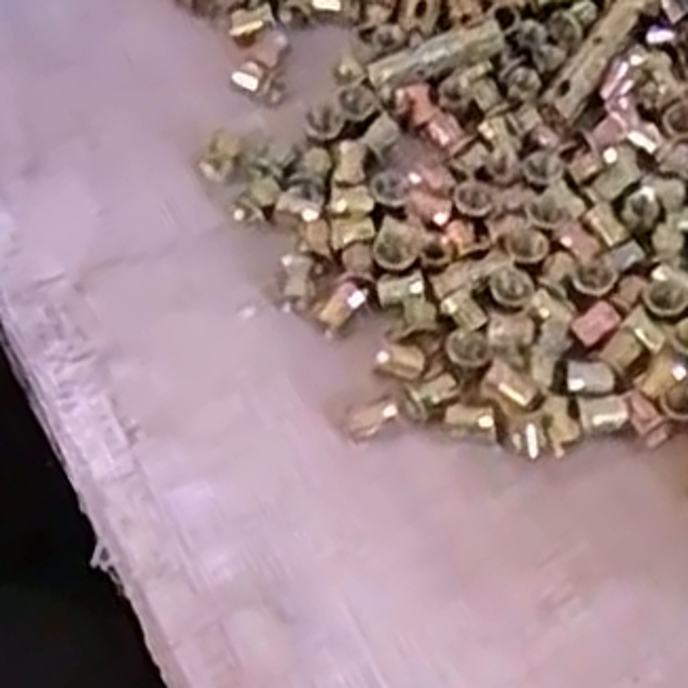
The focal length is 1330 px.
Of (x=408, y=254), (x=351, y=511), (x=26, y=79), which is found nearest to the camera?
(x=351, y=511)

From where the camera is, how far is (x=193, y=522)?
0.321m

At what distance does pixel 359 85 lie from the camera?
0.390 m

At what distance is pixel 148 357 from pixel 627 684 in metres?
0.144

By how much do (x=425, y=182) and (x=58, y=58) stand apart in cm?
12.2

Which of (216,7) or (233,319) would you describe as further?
(216,7)

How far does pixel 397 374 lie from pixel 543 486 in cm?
4.7

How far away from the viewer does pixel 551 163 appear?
37.9cm

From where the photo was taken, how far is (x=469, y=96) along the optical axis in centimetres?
39.0

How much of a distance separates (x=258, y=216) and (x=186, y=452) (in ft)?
0.246

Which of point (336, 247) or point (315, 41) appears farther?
point (315, 41)

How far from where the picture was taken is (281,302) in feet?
1.174

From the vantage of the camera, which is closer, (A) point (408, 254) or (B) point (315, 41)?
(A) point (408, 254)

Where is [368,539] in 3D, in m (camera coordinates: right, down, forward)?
(0.006, 0.047, 0.326)

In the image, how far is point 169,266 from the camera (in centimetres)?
36.6

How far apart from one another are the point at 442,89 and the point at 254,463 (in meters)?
0.129

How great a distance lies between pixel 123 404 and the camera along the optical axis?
1.108 ft

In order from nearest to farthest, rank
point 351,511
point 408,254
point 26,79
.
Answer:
1. point 351,511
2. point 408,254
3. point 26,79

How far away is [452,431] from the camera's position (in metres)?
0.339

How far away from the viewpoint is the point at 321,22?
1.349 feet

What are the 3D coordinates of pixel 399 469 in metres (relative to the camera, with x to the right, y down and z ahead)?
(0.014, 0.032, 0.337)

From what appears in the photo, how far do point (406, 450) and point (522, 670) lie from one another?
0.061 metres

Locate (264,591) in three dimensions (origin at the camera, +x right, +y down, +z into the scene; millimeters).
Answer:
(-18, 58, 315)
